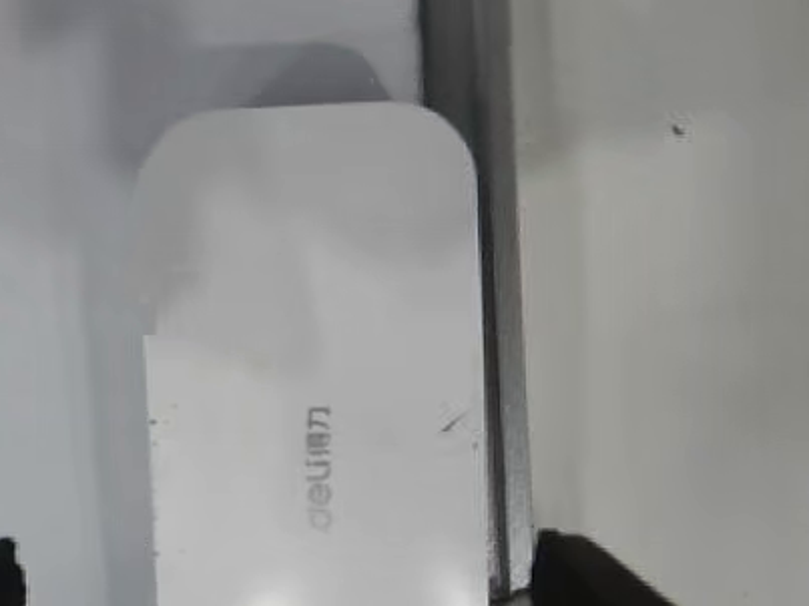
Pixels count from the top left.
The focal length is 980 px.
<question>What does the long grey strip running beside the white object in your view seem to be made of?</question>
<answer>Metal</answer>
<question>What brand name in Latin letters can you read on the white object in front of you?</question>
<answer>The Latin letters on it read "deli".</answer>
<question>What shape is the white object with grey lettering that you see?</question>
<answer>Rectangle with rounded corners</answer>
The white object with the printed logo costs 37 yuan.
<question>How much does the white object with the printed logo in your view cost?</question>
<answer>37 yuan</answer>
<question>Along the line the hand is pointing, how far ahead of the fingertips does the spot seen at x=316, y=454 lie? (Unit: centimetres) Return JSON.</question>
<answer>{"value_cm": 5.6}</answer>
